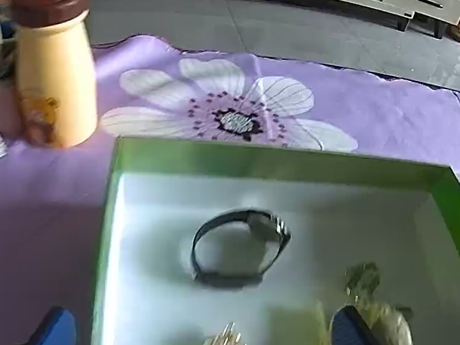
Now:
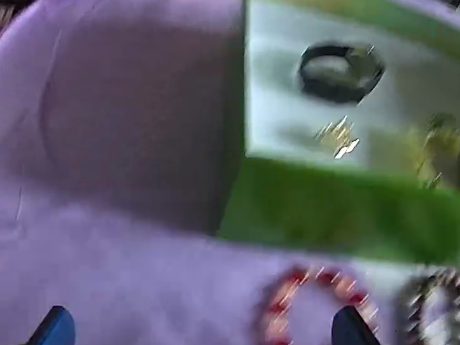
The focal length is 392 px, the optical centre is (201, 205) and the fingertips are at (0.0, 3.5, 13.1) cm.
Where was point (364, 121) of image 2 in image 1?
[267, 297]
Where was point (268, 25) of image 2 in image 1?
[151, 198]
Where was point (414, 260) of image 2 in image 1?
out of view
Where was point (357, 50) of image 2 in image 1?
[260, 213]
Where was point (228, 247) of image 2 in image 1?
out of view
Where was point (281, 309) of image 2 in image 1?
out of view
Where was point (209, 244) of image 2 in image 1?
out of view
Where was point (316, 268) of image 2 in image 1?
out of view
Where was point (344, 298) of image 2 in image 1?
out of view
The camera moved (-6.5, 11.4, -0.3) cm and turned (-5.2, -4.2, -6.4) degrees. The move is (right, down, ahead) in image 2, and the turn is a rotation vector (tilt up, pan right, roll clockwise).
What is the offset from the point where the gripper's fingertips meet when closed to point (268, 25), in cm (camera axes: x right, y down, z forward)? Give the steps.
Same point in image 1: (151, 198)
Lens distortion: too large to triangulate
Estimated depth ≈ 30.1 cm
Right of the camera ≈ 5.6 cm
Down from the camera ≈ -15.1 cm
Offset = (right, down, depth) − fingertips = (5.6, -15.1, 30.1) − (0.0, 3.5, 13.1) = (5.6, -18.6, 17.0) cm
Between the fingers? no
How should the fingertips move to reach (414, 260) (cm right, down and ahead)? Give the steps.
Same point in image 1: out of view, so can't triangulate
Estimated depth ≈ 20.5 cm
Right of the camera ≈ 12.6 cm
Down from the camera ≈ 3.2 cm
Offset = (right, down, depth) − fingertips = (12.6, 3.2, 20.5) − (0.0, 3.5, 13.1) = (12.6, -0.3, 7.4) cm
Between the fingers? no
